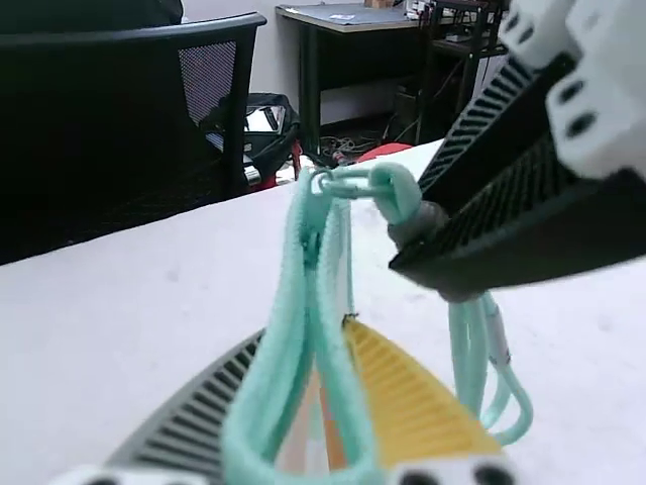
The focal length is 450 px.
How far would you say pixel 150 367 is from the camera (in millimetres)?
350

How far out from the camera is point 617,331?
356 millimetres

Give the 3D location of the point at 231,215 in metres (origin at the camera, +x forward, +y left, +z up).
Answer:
(0.532, 0.106, 0.029)

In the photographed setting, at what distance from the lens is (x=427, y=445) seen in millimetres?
81

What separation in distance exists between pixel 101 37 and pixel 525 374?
2.056 feet

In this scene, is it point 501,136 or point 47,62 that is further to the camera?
point 47,62

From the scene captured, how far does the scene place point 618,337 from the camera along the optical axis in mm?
351

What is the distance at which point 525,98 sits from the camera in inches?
4.72

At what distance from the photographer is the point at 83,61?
1.941ft

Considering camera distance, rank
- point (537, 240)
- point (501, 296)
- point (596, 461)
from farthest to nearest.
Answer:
point (501, 296), point (596, 461), point (537, 240)

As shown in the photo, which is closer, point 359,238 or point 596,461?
point 596,461

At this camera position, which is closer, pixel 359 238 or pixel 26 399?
pixel 26 399

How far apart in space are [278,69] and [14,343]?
7.185 feet

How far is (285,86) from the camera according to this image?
2.402m

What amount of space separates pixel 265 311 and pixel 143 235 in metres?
0.194

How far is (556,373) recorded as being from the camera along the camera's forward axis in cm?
32.7

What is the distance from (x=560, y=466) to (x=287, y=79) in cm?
235.8

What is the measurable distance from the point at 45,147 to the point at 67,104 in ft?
0.235

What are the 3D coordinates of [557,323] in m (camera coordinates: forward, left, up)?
(0.367, -0.189, -0.067)

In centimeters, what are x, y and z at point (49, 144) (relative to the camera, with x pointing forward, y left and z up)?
(62.4, 37.1, 13.0)

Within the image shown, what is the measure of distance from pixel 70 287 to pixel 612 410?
456 millimetres

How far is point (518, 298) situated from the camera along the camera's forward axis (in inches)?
15.52

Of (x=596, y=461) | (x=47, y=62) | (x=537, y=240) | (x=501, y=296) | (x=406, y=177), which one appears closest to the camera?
(x=537, y=240)
